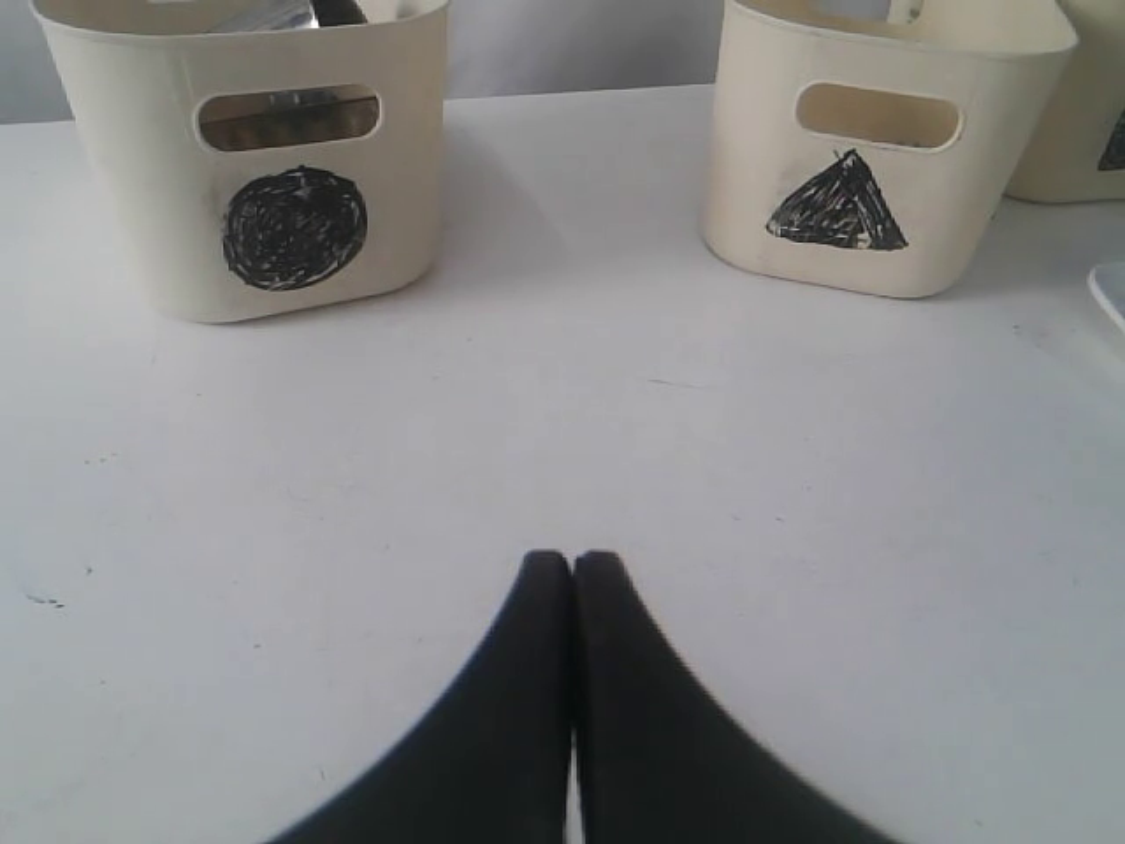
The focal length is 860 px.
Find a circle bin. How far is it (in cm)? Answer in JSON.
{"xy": [268, 162], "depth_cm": 37.7}
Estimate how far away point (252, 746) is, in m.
0.253
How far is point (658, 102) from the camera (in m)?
0.741
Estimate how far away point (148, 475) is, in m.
0.340
